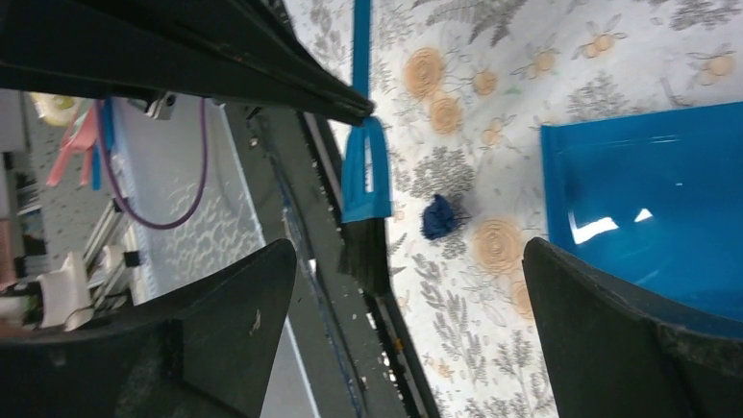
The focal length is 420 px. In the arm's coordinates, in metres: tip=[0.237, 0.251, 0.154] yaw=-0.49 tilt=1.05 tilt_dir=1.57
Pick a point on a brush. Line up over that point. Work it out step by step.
Brush: at (366, 186)
Spot straight below the gripper: (550, 224)
Error right in the picture ≈ -0.028 m
Error up in the picture ≈ 0.023 m
Picture right, in the arm's axes = (cos(yaw), sin(yaw)) = (cos(-0.49), sin(-0.49)) = (0.882, -0.471)
Picture up, in the arm's axes = (-sin(yaw), cos(yaw)) = (0.471, 0.882)
Move = error right × picture right + error up × picture up = -0.028 × (0.882, -0.471) + 0.023 × (0.471, 0.882) = (-0.014, 0.033) m
New position = tip + move = (0.237, 0.251) + (-0.014, 0.033) = (0.223, 0.284) m
Distance to move = √((-0.014)² + 0.033²) = 0.036 m
Lined up before the move (within 0.02 m)? 0.036 ≥ 0.02, so no
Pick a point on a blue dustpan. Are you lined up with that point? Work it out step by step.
Blue dustpan: at (681, 186)
Spot straight below the gripper: (550, 224)
Error right in the picture ≈ 0.065 m
Error up in the picture ≈ 0.022 m
Picture right, in the arm's axes = (cos(yaw), sin(yaw)) = (cos(-0.49), sin(-0.49)) = (0.882, -0.471)
Picture up, in the arm's axes = (-sin(yaw), cos(yaw)) = (0.471, 0.882)
Move = error right × picture right + error up × picture up = 0.065 × (0.882, -0.471) + 0.022 × (0.471, 0.882) = (0.068, -0.011) m
New position = tip + move = (0.237, 0.251) + (0.068, -0.011) = (0.305, 0.240) m
Distance to move = √(0.068² + (-0.011)²) = 0.069 m
Lined up (within 0.02 m)? 0.069 ≥ 0.02, so no
